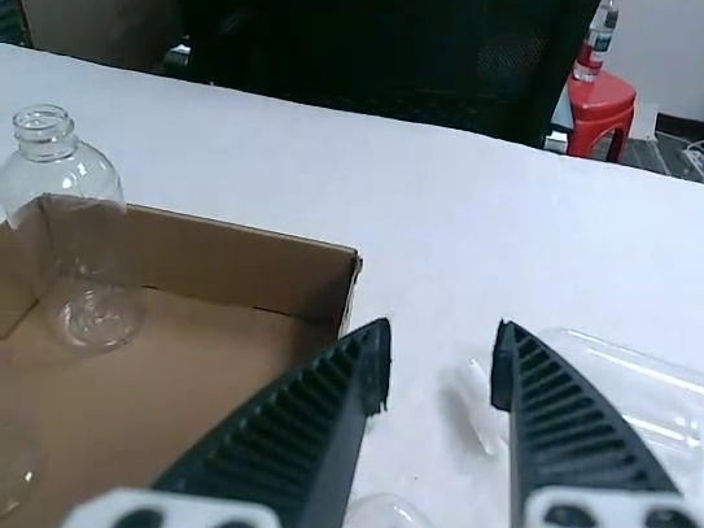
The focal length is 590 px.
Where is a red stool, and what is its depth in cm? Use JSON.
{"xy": [603, 107], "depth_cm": 110.9}
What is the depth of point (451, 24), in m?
0.556
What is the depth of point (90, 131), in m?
0.416
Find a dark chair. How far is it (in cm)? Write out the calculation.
Position in the image: (388, 22)
Opposite edges: (189, 38), (582, 38)
Apparent size = 582 − 189 = 393 px
Actual size ≈ 38.8 cm
Distance = focal length × actual size ÷ apparent size = 590 × 38.8 ÷ 393 = 58.2 cm
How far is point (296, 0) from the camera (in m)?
0.562
